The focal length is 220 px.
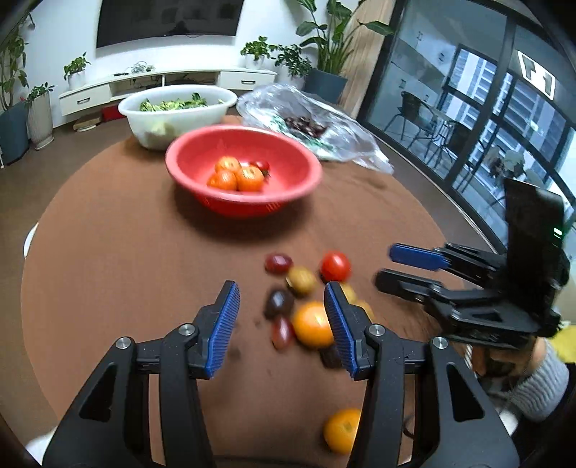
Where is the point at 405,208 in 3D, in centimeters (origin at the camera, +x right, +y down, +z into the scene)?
(24.5, -4.5, 38.6)

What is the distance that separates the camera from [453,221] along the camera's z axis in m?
1.47

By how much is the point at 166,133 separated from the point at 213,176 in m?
0.14

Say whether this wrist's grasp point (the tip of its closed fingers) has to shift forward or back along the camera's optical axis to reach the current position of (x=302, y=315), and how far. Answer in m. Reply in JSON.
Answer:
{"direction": "forward", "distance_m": 0.039}

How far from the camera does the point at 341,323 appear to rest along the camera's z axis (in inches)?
3.53

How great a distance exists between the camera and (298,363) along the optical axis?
0.17 meters

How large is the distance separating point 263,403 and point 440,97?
381.7cm

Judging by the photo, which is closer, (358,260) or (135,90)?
(358,260)

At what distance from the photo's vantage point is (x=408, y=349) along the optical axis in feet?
0.22

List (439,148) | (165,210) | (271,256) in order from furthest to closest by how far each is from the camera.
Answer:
(439,148), (165,210), (271,256)

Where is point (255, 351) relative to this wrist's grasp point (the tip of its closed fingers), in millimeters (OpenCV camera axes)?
(-21, 66, 34)

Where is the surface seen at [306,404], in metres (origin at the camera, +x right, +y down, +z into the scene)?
(0.021, 0.141, 0.139)

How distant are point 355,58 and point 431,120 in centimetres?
122.0

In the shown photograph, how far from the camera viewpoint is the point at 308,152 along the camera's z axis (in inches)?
12.10

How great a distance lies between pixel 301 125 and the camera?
1.447 feet

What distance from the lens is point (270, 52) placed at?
165.2 centimetres

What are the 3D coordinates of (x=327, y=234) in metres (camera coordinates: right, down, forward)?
(0.059, 0.005, 0.281)

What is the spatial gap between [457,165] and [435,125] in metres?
0.84

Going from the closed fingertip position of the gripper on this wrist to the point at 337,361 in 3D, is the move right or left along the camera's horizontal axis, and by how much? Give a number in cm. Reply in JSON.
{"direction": "right", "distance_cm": 4.7}

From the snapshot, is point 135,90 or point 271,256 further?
point 135,90

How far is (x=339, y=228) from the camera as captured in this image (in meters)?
0.30

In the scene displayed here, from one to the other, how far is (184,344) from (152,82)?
7.369 feet

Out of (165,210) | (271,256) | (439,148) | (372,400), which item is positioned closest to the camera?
(372,400)

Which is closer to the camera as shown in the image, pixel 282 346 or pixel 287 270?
pixel 282 346

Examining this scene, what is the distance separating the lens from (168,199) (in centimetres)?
26.2

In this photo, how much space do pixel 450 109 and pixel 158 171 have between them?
12.143 ft

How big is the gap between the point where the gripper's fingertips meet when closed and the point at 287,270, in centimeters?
9.3
